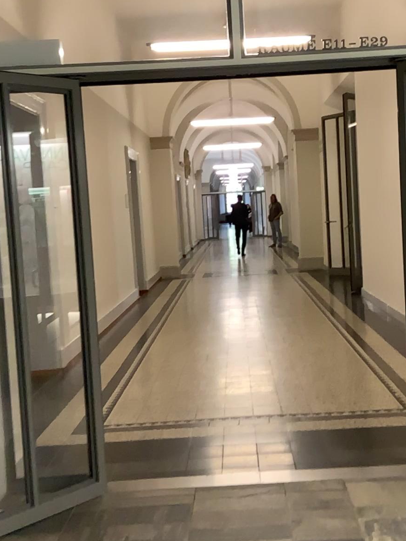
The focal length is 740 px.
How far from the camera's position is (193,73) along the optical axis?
377 cm

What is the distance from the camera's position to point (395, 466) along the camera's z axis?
390 cm

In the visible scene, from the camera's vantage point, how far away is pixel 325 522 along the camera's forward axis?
3313 mm

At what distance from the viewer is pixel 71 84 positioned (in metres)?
3.74

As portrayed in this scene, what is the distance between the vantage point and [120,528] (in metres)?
3.42

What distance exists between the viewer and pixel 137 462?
14.0 ft

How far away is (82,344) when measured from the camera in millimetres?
3827

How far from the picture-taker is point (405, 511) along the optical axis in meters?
3.36
